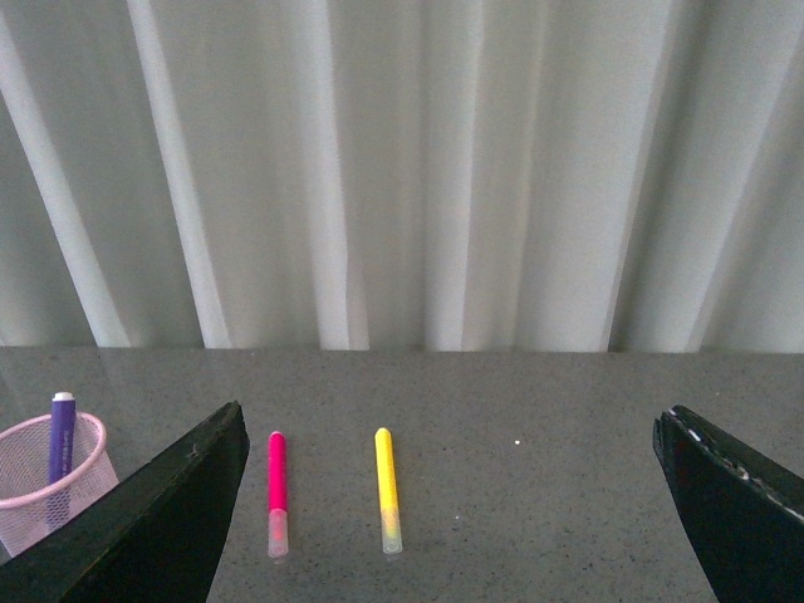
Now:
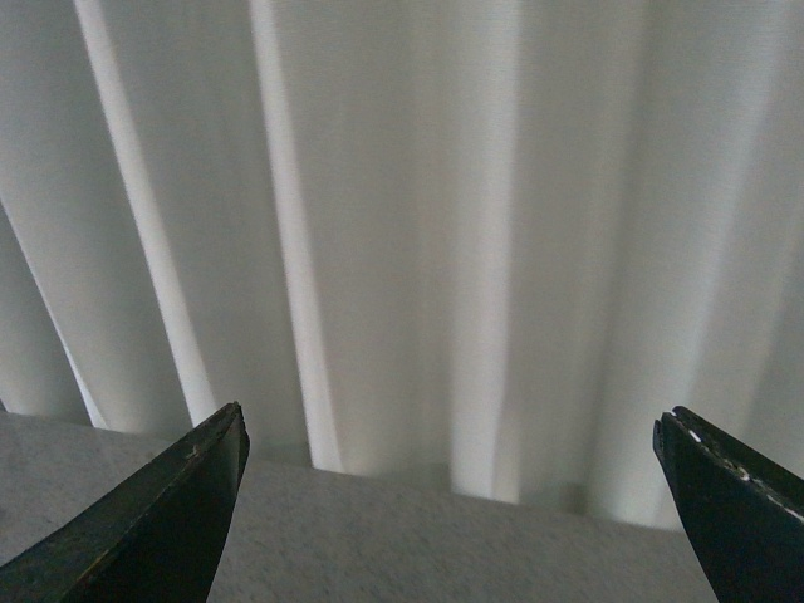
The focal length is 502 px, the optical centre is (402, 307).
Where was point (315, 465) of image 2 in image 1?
[209, 346]
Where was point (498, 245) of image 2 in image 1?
[333, 145]
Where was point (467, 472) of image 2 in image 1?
[331, 333]
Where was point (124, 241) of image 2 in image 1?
[7, 160]
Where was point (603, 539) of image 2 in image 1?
[429, 361]
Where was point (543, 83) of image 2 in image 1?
[353, 25]
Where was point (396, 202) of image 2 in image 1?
[255, 118]
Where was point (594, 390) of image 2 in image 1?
[416, 257]
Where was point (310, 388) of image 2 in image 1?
[199, 276]
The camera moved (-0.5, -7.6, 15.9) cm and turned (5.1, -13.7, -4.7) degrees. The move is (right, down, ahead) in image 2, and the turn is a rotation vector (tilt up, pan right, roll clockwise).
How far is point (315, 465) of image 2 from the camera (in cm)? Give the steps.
In image 1: (209, 346)
Lens distortion: small
With the camera's turn undone = (209, 346) rotated by (-5.1, 13.7, 4.7) degrees = (332, 377)
Parallax in y = 377 - 465 = -88 px
Pixels from centre = 377 - 307 = 70 px
Depth = (focal length * move down - pixels from centre * move ahead) / parallax = (502 * (-7.6) - 70 * 15.9) / (-88) = (-3815.2 - 1113) / (-88) = -4928.2 / (-88) = 56.0 cm
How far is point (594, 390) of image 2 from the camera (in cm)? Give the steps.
In image 1: (416, 257)
Lens distortion: small
With the camera's turn undone = (416, 257) rotated by (-5.1, 13.7, 4.7) degrees = (541, 307)
Parallax in y = 307 - 390 = -83 px
Pixels from centre = 307 - 307 = 0 px
Depth = (focal length * move down - pixels from centre * move ahead) / parallax = (502 * (-7.6) - 0 * 15.9) / (-83) = (-3815.2 - 0) / (-83) = -3815.2 / (-83) = 46.0 cm
